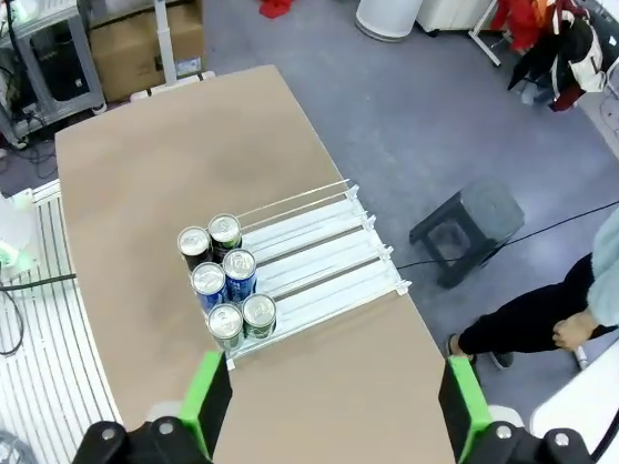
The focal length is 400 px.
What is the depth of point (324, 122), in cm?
204.7
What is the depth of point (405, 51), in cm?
242.1
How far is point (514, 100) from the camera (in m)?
2.481
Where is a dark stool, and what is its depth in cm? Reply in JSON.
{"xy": [468, 227], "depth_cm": 152.1}
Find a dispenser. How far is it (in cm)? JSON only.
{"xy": [318, 254], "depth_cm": 77.9}
